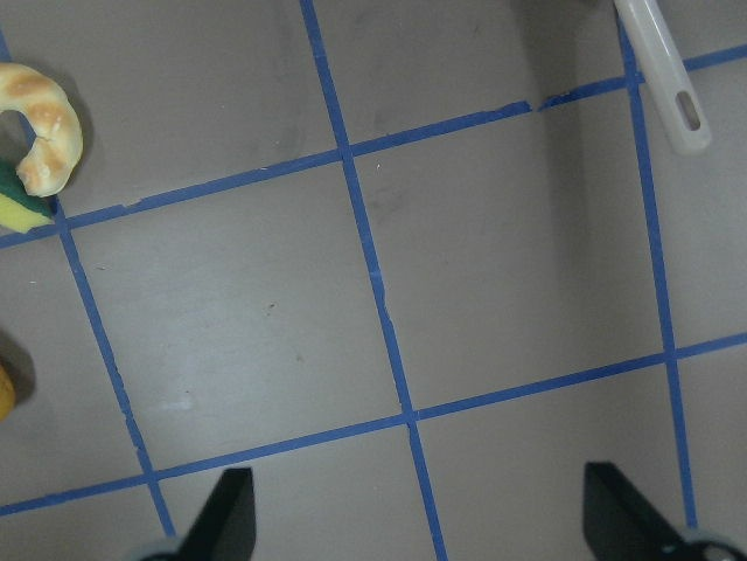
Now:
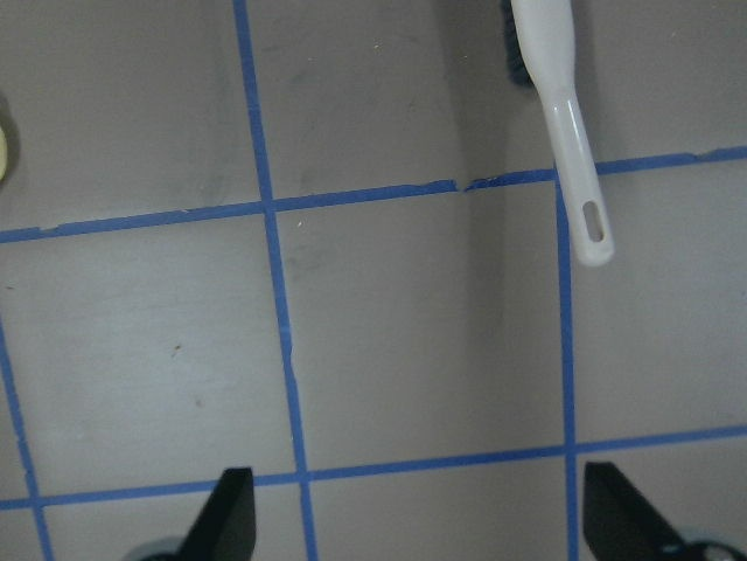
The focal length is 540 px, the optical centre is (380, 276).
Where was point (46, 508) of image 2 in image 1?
[161, 482]
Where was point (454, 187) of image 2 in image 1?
[528, 108]
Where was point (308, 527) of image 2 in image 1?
[419, 468]
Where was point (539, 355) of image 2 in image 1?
[630, 266]
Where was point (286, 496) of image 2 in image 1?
[395, 439]
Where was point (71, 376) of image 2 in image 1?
[171, 349]
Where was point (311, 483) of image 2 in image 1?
[417, 422]
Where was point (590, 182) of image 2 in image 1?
[677, 73]
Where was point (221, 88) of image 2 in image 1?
[285, 39]
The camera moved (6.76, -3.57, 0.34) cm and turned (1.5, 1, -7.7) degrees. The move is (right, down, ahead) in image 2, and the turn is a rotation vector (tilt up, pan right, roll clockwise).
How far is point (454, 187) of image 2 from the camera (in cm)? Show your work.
In image 1: (528, 108)
Lens distortion: small
Without the rotation = (528, 108) rotated by (-1.5, -1, 7.7) degrees = (537, 145)
Disparity in x = 537 - 454 = 83 px
Pixels from centre = 537 - 380 = 157 px
Depth = (focal length * move right - pixels from centre * move ahead) / disparity = (540 * 6.76 - 157 * 0.34) / 83 = (3650.4 - 53.38) / 83 = 3597.02 / 83 = 43.3 cm
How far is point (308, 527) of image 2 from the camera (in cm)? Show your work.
In image 1: (419, 468)
Lens distortion: small
Without the rotation = (419, 468) rotated by (-1.5, -1, 7.7) degrees = (383, 487)
Disparity in x = 383 - 308 = 75 px
Pixels from centre = 383 - 380 = 3 px
Depth = (focal length * move right - pixels from centre * move ahead) / disparity = (540 * 6.76 - 3 * 0.34) / 75 = (3650.4 - 1.02) / 75 = 3649.38 / 75 = 48.7 cm
